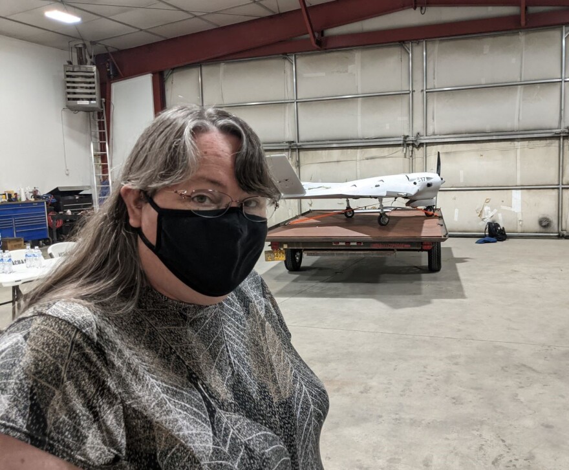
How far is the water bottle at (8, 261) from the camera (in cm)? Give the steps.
Edge pixels: (7, 250), (7, 273)
True size: about 23.4 cm
Apparent size = 273 - 250 = 23 px
Focal length: about 450 px
Distance = focal length * true size / apparent size = 450 * 23.4 / 23 = 457.8 cm
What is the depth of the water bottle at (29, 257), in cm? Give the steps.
Edge pixels: (28, 243), (30, 268)
True size: about 26.4 cm
Apparent size = sqrt((30 - 28)^2 + (268 - 243)^2) = 25 px
Distance = focal length * true size / apparent size = 450 * 26.4 / 25 = 475.2 cm
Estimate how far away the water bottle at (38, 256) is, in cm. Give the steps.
Edge pixels: (36, 246), (40, 267)
True size: about 23.6 cm
Apparent size = sqrt((40 - 36)^2 + (267 - 246)^2) = 21 px
Distance = focal length * true size / apparent size = 450 * 23.6 / 21 = 505.7 cm
